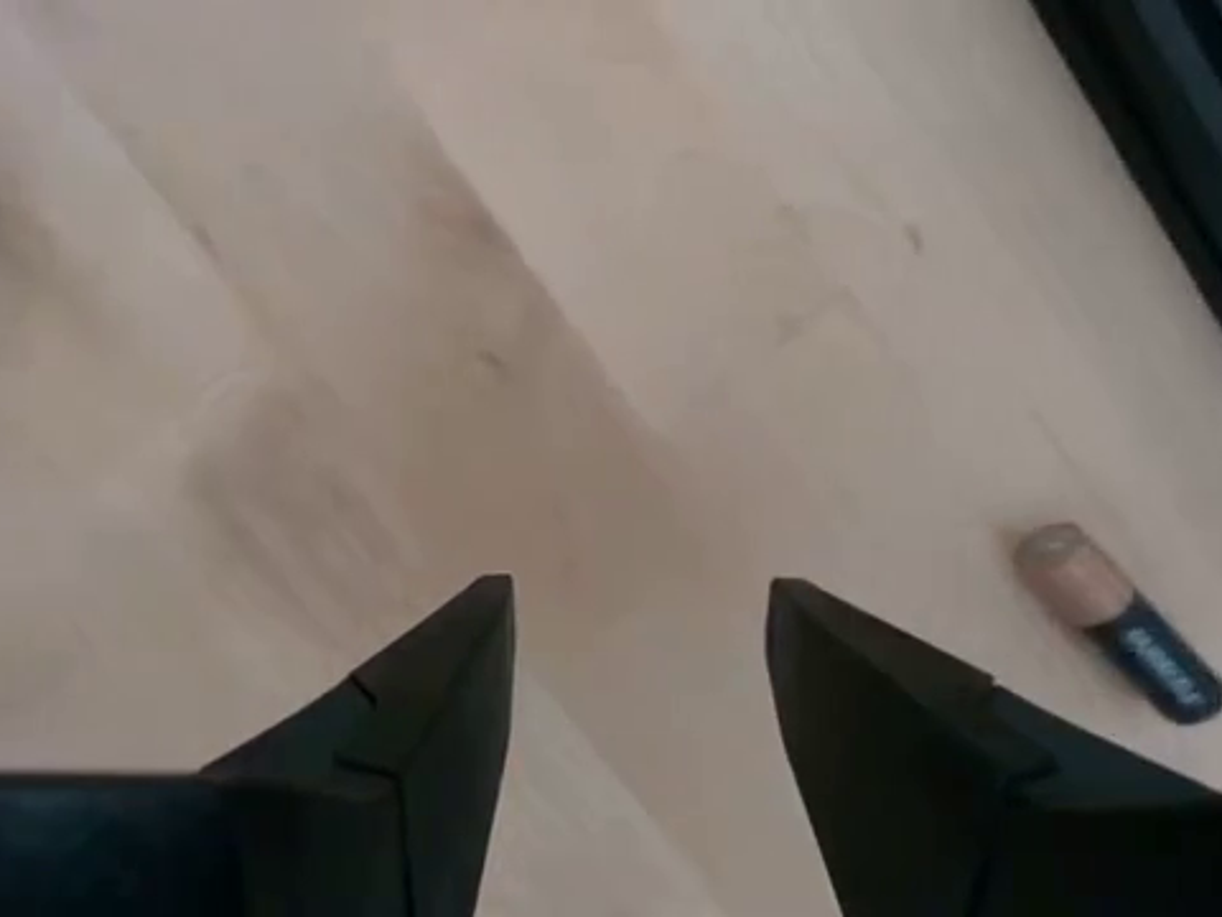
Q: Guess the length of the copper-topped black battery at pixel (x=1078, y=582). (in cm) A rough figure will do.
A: 5 cm end to end.
